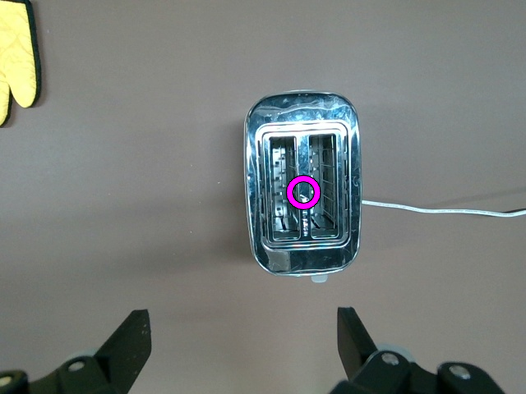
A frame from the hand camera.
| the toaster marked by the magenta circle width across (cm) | 15.4 |
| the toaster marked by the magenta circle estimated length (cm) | 24.2 |
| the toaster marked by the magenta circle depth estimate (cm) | 42.3 |
